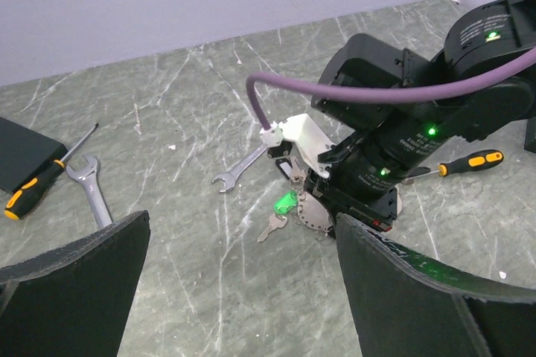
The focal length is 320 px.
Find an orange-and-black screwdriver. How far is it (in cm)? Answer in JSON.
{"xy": [27, 197], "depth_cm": 44.7}
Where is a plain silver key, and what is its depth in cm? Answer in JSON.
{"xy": [276, 219], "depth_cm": 45.4}
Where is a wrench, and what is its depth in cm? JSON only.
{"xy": [83, 176], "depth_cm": 48.9}
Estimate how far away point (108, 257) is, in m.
0.106
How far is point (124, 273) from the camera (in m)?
0.120
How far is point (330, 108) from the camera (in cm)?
26.9
